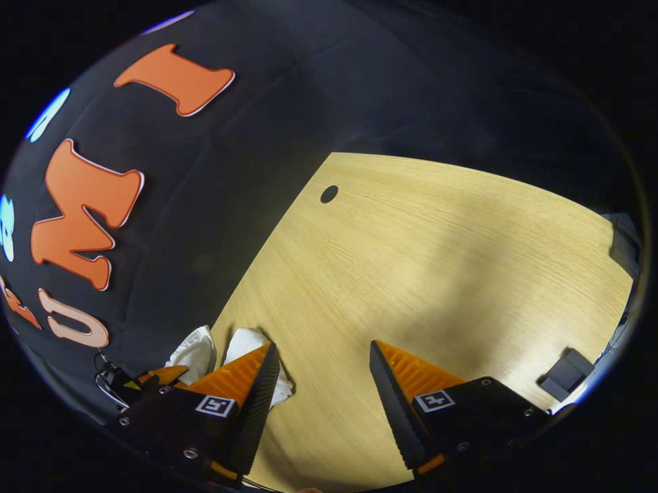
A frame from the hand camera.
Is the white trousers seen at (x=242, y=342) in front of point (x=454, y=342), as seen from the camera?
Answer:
no
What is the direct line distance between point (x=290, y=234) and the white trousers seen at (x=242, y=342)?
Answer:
Measured in 3D, the distance from point (x=290, y=234) to the white trousers seen at (x=242, y=342) is 31.2 cm.
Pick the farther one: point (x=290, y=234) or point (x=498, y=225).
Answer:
Comparing how far point (x=290, y=234) and point (x=498, y=225) are from the camera, the farther is point (x=290, y=234).
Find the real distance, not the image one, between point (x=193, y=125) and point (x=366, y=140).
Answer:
From point (x=193, y=125) to point (x=366, y=140) it is 47.6 cm.
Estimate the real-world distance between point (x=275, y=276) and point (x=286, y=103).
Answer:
The vector from point (x=275, y=276) to point (x=286, y=103) has a length of 49.7 cm.
